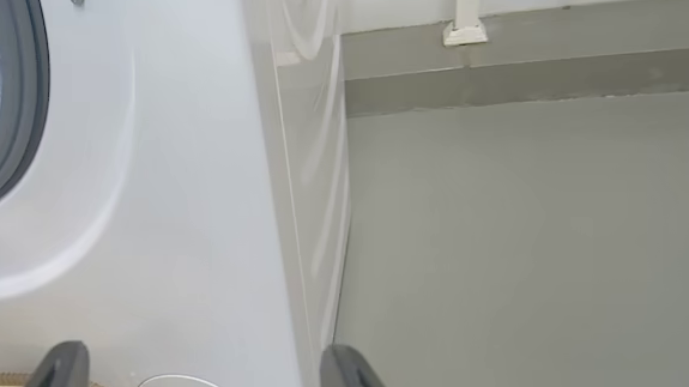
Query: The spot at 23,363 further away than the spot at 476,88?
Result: No
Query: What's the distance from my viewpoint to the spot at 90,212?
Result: 0.383 m
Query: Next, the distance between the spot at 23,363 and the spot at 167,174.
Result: 0.267 m
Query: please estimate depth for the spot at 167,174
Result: 0.351 m
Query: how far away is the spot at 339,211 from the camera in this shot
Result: 0.679 m
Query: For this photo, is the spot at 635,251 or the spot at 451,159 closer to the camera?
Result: The spot at 635,251
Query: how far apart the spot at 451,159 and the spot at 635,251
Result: 0.284 m
